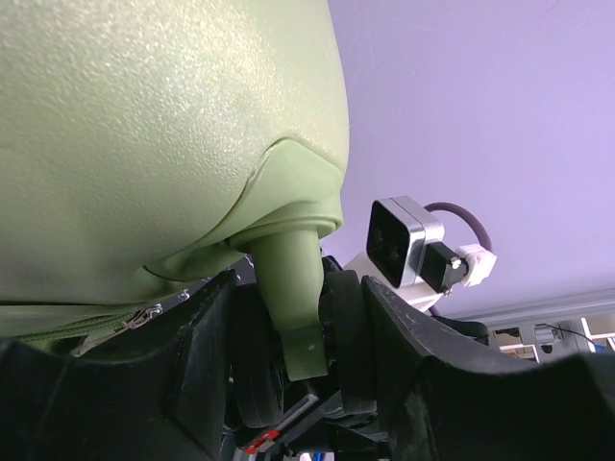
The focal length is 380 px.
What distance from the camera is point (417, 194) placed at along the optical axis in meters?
0.589

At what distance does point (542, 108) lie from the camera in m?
0.477

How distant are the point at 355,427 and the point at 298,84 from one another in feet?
0.738

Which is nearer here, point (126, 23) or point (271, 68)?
point (126, 23)

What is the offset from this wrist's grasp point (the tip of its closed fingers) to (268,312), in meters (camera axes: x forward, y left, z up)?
(-0.022, 0.012, -0.007)

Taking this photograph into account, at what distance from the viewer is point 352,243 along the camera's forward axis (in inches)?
26.52

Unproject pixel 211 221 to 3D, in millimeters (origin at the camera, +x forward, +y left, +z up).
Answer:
(101, 26, 3)

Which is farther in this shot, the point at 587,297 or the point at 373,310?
the point at 587,297

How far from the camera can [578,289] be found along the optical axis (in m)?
0.666

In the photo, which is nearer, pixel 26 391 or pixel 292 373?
pixel 26 391

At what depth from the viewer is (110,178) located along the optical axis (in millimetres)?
83

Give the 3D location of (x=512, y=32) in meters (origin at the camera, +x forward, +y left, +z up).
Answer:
(0.430, -0.237, 0.235)

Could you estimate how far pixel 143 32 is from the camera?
74 millimetres

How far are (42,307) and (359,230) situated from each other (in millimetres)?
569

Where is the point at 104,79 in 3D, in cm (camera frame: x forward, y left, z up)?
(7.3, 4.0, 3.1)

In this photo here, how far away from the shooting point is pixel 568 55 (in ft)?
1.428

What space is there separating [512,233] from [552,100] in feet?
0.722

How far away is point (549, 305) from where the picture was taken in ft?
2.294

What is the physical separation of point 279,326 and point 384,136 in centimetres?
46.1

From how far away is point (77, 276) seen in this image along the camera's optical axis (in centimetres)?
10.0

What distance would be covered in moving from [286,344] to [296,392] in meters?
0.090

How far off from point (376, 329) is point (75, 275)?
0.283 feet

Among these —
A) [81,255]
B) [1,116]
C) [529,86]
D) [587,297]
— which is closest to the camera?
[1,116]

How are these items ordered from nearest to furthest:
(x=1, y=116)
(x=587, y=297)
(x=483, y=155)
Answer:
(x=1, y=116)
(x=483, y=155)
(x=587, y=297)

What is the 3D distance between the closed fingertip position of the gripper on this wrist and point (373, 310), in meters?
0.037

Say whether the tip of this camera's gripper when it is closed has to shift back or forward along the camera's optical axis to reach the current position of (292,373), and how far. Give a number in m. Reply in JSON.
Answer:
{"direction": "back", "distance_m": 0.025}

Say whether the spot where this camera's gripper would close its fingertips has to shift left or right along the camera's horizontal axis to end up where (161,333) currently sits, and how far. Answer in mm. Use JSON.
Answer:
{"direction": "left", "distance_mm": 34}
